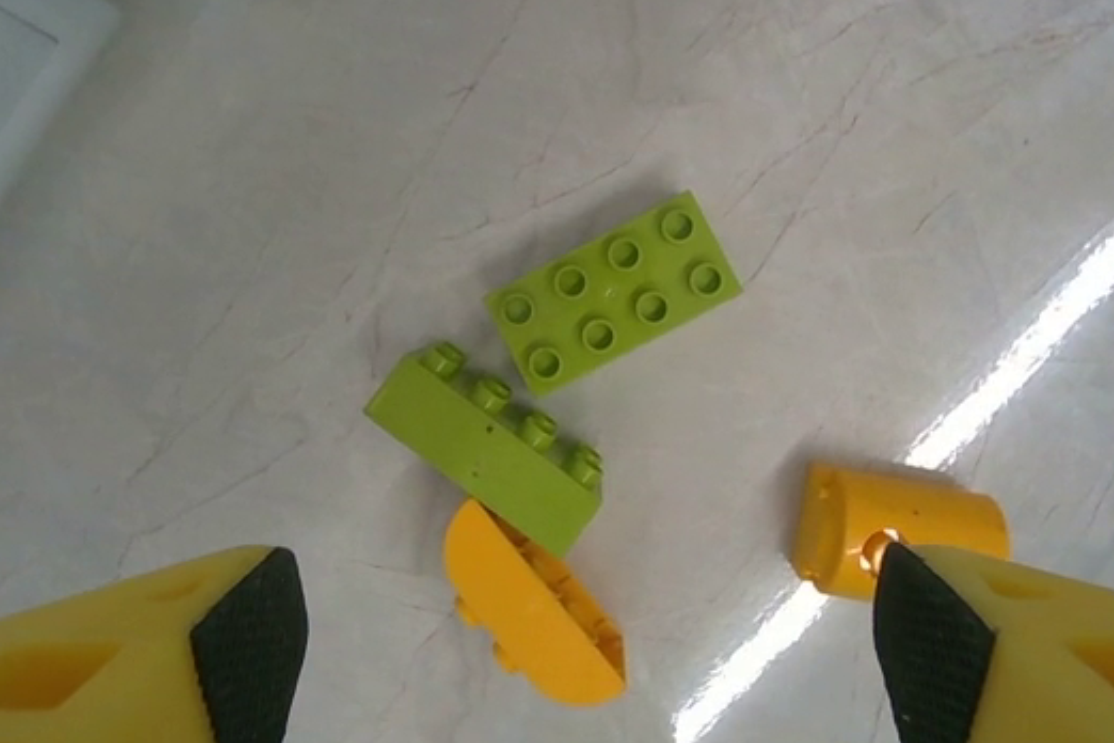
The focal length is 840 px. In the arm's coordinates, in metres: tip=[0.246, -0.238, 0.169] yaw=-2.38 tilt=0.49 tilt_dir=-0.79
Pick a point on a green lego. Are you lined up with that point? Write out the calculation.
Green lego: at (634, 282)
Spot straight below the gripper: (592, 415)
Error right in the picture ≈ 0.013 m
Error up in the picture ≈ 0.038 m
Picture right, in the arm's axes = (cos(yaw), sin(yaw)) = (cos(-2.38), sin(-2.38)) = (-0.724, -0.690)
Picture up, in the arm's axes = (-sin(yaw), cos(yaw)) = (0.690, -0.724)
Move = error right * picture right + error up * picture up = 0.013 * (-0.724, -0.690) + 0.038 * (0.690, -0.724) = (0.017, -0.036) m
Goal = tip + move = (0.246, -0.238) + (0.017, -0.036) = (0.263, -0.274) m
Length of the move = sqrt(0.017^2 + (-0.036)^2) = 0.040 m
Lined up (within 0.02 m)? 0.040 >= 0.02, so no
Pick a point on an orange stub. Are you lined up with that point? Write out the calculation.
Orange stub: at (858, 511)
Spot straight below the gripper: (592, 415)
Error right in the picture ≈ 0.070 m
Error up in the picture ≈ -0.022 m
Picture right, in the arm's axes = (cos(yaw), sin(yaw)) = (cos(-2.38), sin(-2.38)) = (-0.724, -0.690)
Picture up, in the arm's axes = (-sin(yaw), cos(yaw)) = (0.690, -0.724)
Move = error right * picture right + error up * picture up = 0.070 * (-0.724, -0.690) + (-0.022) * (0.690, -0.724) = (-0.066, -0.032) m
Goal = tip + move = (0.246, -0.238) + (-0.066, -0.032) = (0.180, -0.270) m
Length of the move = sqrt((-0.066)^2 + (-0.032)^2) = 0.073 m
Lined up (within 0.02 m)? 0.073 >= 0.02, so no
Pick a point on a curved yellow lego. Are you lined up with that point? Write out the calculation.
Curved yellow lego: at (555, 635)
Spot straight below the gripper: (592, 415)
Error right in the picture ≈ -0.009 m
Error up in the picture ≈ -0.052 m
Picture right, in the arm's axes = (cos(yaw), sin(yaw)) = (cos(-2.38), sin(-2.38)) = (-0.724, -0.690)
Picture up, in the arm's axes = (-sin(yaw), cos(yaw)) = (0.690, -0.724)
Move = error right * picture right + error up * picture up = -0.009 * (-0.724, -0.690) + (-0.052) * (0.690, -0.724) = (-0.029, 0.044) m
Goal = tip + move = (0.246, -0.238) + (-0.029, 0.044) = (0.217, -0.194) m
Length of the move = sqrt((-0.029)^2 + 0.044^2) = 0.053 m
Lined up (within 0.02 m)? 0.053 >= 0.02, so no
